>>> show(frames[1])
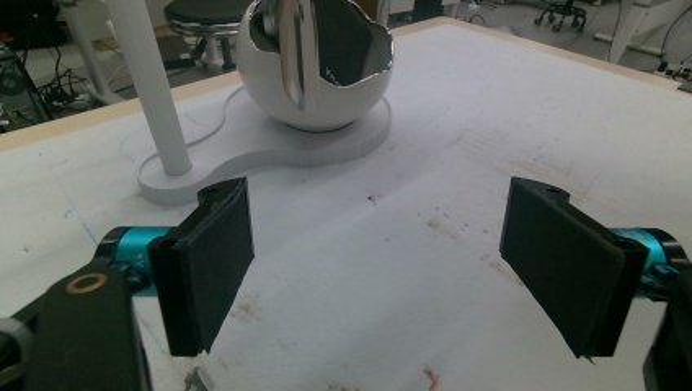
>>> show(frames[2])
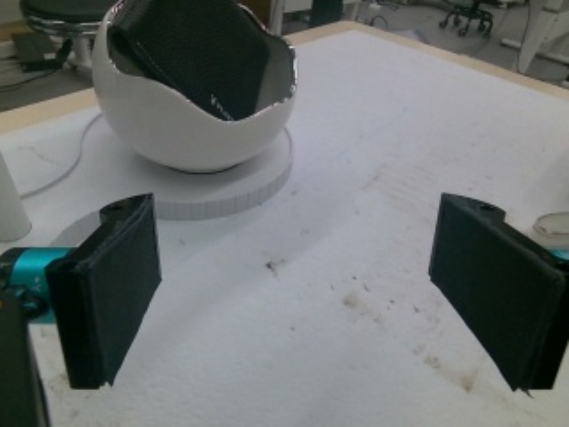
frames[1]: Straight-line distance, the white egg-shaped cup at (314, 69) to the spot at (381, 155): 10.7 cm.
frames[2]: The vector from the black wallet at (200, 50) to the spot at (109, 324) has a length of 19.7 cm.
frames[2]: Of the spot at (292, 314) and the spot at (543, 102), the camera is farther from the spot at (543, 102).
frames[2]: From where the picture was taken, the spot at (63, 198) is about 23.8 cm away.
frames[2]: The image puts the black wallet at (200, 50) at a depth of 22.9 cm.
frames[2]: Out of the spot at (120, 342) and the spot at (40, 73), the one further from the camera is the spot at (40, 73).
